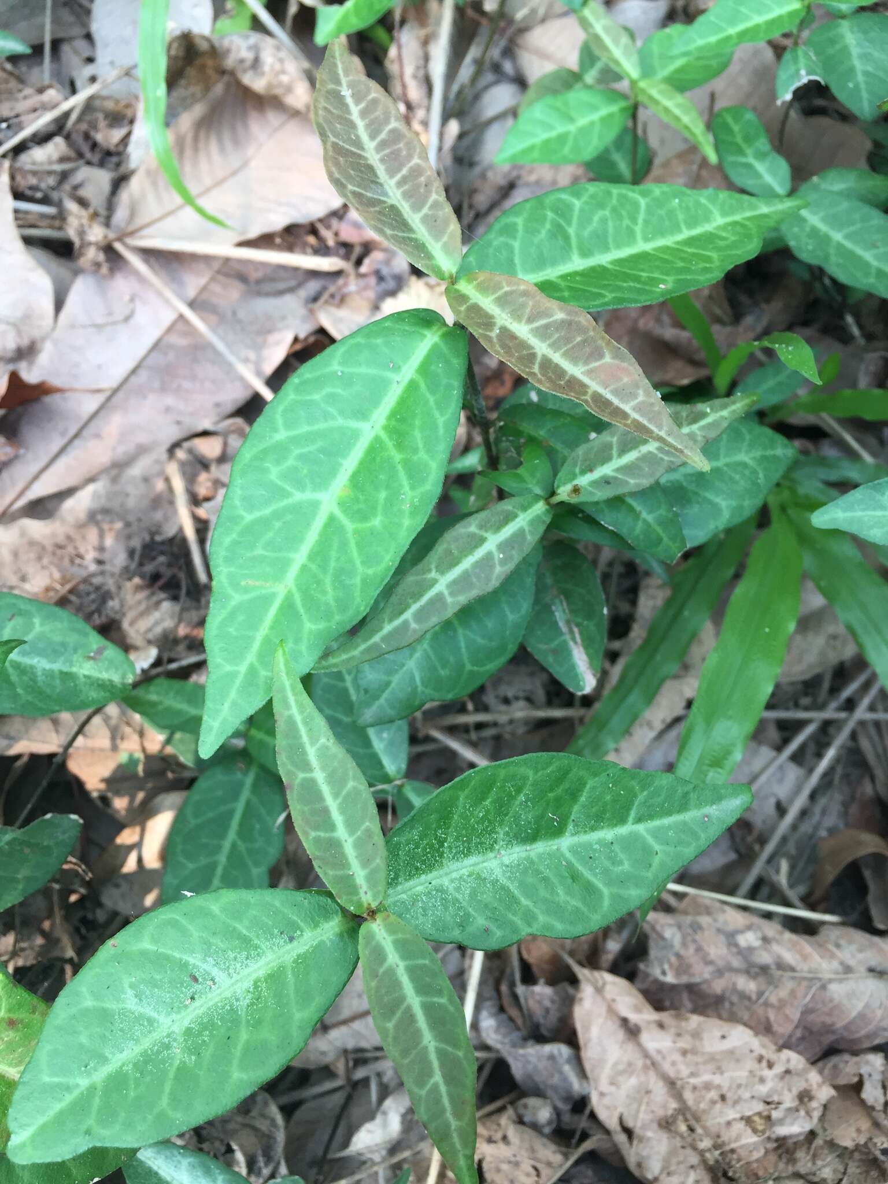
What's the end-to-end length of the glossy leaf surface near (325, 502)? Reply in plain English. The longest measurement of the glossy leaf surface near (325, 502) is around 6 centimeters.
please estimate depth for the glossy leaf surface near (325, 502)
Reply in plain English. The glossy leaf surface near (325, 502) lies at roughly 14 centimeters from the camera.
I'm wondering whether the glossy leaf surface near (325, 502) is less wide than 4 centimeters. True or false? true
